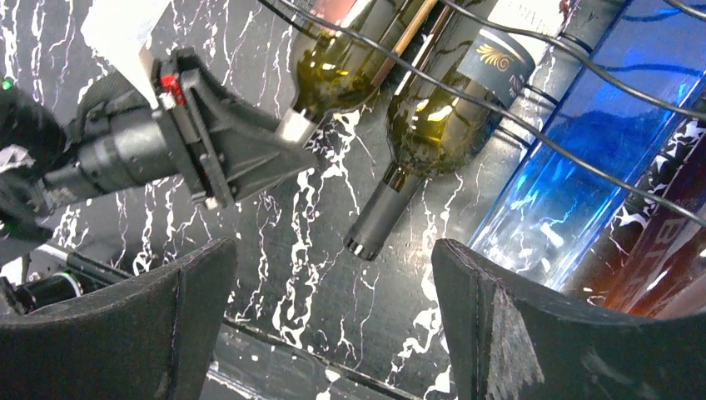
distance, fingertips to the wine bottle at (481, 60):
0.152 metres
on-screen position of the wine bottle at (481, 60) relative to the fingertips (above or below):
above
